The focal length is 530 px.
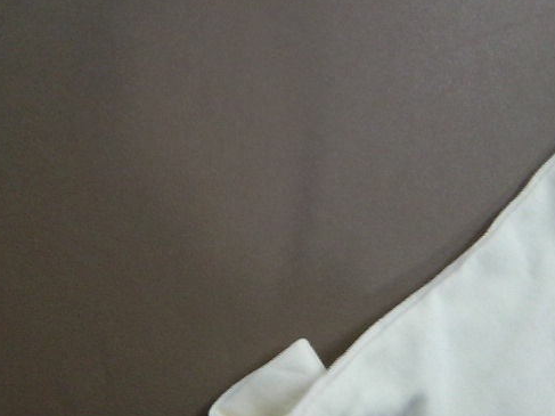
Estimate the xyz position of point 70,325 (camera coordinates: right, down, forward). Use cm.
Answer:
(-6.1, 3.5, 15.7)

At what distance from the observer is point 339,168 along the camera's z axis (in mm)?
174

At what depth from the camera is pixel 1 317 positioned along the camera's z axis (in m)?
0.154

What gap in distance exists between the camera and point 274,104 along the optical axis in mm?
173

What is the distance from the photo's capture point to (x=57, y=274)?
6.22 inches

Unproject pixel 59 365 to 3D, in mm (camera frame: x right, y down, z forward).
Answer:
(-64, 46, 155)

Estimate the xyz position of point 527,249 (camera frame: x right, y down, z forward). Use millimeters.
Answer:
(83, 14, 176)

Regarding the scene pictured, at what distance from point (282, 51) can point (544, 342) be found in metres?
0.128

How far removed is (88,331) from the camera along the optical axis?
0.517 feet

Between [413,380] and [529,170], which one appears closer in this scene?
[413,380]

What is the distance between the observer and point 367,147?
17.6cm

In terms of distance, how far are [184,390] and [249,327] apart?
0.087 ft

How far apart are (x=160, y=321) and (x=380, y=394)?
6.9cm

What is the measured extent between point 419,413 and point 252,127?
10.2 cm

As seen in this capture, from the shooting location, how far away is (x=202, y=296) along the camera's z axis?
0.163 m

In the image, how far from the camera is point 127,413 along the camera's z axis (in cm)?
15.7

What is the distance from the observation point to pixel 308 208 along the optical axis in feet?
0.560

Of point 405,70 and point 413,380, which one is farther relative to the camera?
point 405,70

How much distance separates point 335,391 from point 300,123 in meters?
0.084

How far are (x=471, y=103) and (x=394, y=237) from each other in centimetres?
5.5
